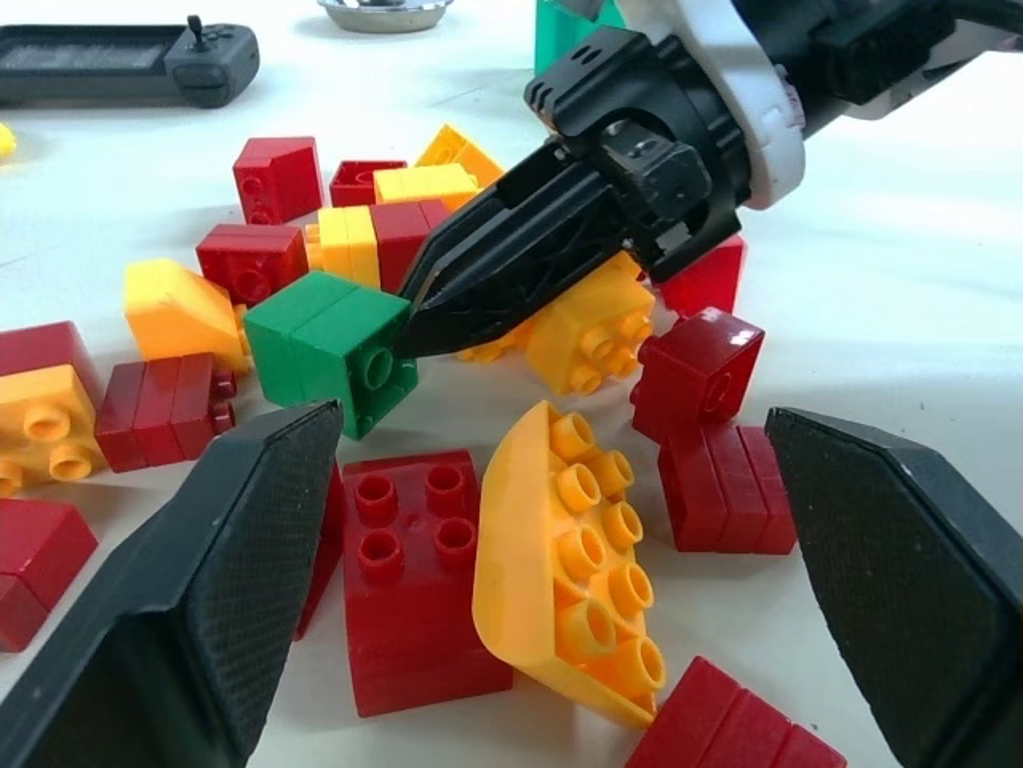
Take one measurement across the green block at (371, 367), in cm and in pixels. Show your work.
Physical size ≈ 3.5 cm
Opposite edges: (321, 314), (401, 399)
Size in the image = √((401 − 321)² + (399 − 314)²) = 117 px
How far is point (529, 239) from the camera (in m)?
0.16
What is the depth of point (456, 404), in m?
0.20
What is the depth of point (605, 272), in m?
0.19
